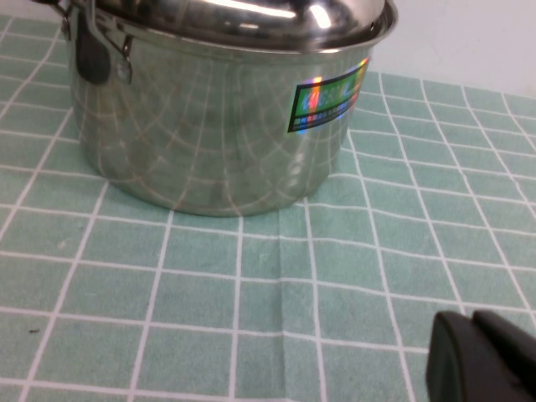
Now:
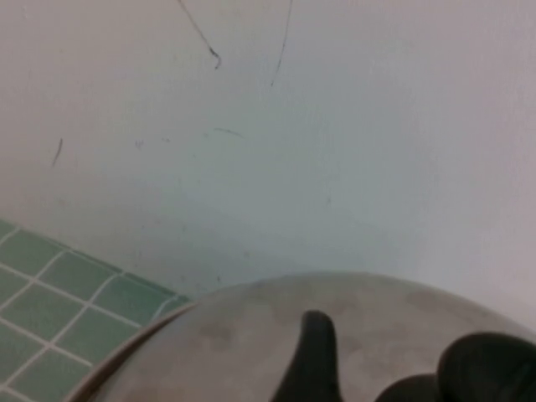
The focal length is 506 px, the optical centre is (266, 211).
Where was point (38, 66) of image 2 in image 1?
out of view
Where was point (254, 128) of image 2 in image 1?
out of view
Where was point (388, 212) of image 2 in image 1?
out of view
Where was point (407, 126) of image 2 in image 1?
out of view
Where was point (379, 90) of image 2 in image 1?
out of view
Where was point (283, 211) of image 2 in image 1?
out of view
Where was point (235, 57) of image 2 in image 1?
out of view
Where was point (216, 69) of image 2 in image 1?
out of view
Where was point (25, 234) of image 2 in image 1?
out of view
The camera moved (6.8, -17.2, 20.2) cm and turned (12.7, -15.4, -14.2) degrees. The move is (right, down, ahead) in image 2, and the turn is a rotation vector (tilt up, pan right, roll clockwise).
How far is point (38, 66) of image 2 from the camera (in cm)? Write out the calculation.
Same point in image 1: out of view, so can't triangulate
Depth by eye ≈ 33.7 cm
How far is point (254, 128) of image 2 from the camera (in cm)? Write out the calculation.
Same point in image 1: out of view, so can't triangulate
Depth by eye ≈ 32.3 cm
